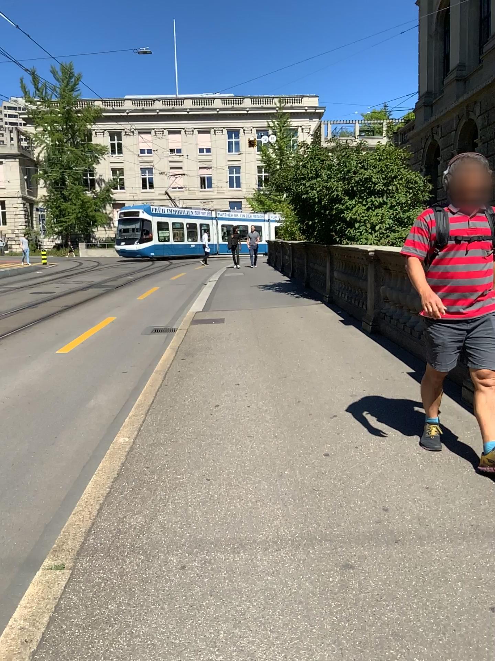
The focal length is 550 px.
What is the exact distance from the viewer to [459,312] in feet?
9.92

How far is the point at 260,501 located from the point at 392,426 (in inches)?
53.5

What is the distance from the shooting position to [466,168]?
284cm

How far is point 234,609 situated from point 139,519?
813 mm

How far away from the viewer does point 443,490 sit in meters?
2.77

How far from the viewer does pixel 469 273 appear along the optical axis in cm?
292

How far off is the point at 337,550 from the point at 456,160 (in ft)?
6.62

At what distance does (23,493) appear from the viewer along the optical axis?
3166 millimetres

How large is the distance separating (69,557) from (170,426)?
1.53 metres

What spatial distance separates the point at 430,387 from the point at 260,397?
1373 mm

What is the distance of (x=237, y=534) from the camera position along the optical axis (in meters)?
2.47

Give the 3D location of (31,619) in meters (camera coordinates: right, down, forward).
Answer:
(-0.79, 1.05, 1.99)

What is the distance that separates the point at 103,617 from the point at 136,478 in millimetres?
1138

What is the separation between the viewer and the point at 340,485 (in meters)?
2.89

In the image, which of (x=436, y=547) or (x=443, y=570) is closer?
(x=443, y=570)

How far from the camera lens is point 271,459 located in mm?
3266

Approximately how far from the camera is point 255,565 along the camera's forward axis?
2.24 m

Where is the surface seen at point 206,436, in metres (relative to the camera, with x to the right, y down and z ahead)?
(-0.28, 0.72, 3.67)

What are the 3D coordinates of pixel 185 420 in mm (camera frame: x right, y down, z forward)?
(-453, 664, 3965)
